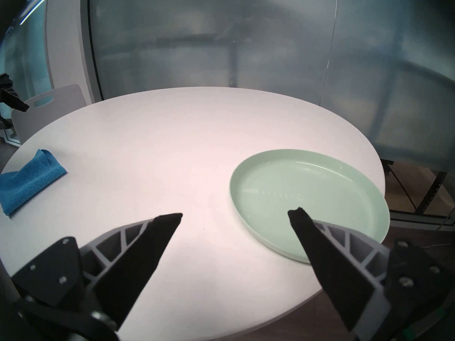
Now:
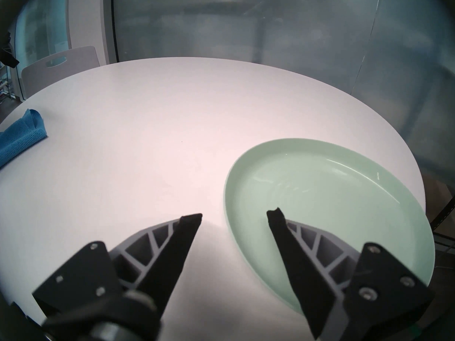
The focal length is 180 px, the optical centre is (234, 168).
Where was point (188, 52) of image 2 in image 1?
[169, 81]
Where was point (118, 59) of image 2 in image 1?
[101, 94]
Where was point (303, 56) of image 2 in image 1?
[274, 73]
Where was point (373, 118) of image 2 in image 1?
[340, 121]
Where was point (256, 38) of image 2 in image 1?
[230, 62]
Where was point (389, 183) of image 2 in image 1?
[353, 173]
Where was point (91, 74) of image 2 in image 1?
[84, 113]
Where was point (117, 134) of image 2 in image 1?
[133, 167]
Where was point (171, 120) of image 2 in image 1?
[175, 149]
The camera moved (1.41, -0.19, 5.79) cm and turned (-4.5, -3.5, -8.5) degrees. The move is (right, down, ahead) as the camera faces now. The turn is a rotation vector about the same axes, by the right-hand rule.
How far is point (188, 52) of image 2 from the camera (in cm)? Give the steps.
In image 1: (169, 81)
Lens distortion: too large to triangulate
Estimated depth: about 89.0 cm
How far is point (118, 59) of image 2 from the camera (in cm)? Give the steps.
In image 1: (101, 94)
Lens distortion: too large to triangulate
Estimated depth: about 105.0 cm
